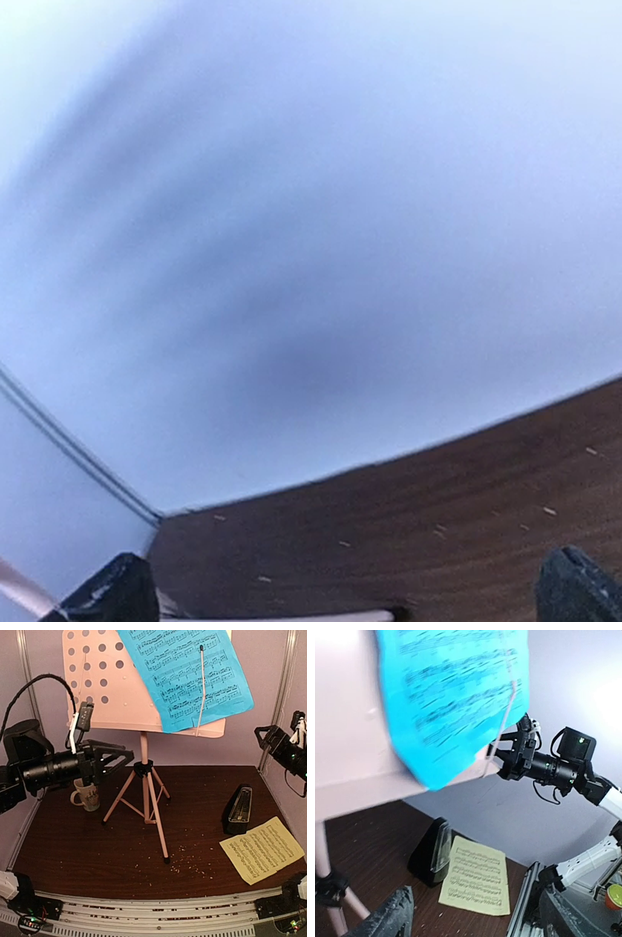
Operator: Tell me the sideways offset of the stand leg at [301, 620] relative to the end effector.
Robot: 3.6 cm left or so.
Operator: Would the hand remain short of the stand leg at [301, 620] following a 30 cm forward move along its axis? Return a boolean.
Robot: False
